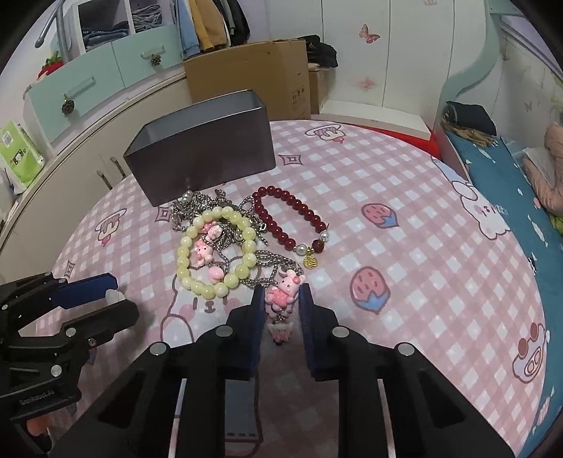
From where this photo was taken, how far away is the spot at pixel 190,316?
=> about 12.9 centimeters
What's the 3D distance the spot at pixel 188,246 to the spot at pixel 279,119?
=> about 75.7 centimeters
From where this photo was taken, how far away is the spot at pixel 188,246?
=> about 15.9 centimeters
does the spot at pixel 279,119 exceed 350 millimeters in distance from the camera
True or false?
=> true
